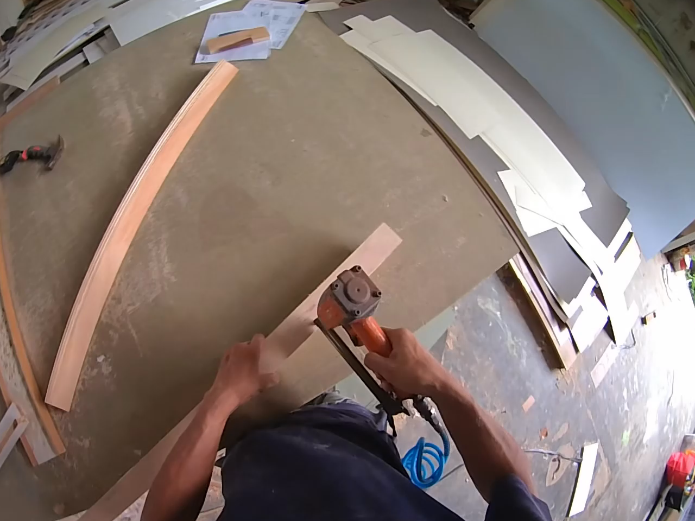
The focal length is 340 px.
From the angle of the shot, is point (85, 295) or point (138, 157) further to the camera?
point (138, 157)

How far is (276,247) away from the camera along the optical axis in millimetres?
654

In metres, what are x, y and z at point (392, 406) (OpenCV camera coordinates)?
(0.078, 0.236, 0.510)

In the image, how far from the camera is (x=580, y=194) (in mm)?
1790

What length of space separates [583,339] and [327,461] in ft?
5.956

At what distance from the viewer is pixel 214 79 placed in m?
0.697

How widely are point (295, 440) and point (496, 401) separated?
53.38 inches

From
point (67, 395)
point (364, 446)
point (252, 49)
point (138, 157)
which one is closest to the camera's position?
point (364, 446)

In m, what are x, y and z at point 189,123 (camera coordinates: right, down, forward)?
(-0.352, -0.326, 0.669)

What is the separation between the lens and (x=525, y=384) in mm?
1456

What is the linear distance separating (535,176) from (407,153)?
1425mm

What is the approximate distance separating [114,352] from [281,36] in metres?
0.943

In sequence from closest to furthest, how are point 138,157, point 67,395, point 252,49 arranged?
point 67,395 < point 138,157 < point 252,49

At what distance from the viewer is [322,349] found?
629 mm

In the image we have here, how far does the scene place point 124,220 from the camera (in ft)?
1.893

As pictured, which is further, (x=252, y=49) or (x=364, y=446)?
(x=252, y=49)

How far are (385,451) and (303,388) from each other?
220mm

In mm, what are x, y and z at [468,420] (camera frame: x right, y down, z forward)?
(165, 204, 384)

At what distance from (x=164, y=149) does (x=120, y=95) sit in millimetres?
297

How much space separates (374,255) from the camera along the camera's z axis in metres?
0.634

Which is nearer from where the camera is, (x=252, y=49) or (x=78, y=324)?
(x=78, y=324)

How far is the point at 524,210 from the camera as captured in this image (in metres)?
1.676

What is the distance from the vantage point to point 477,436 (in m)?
0.378
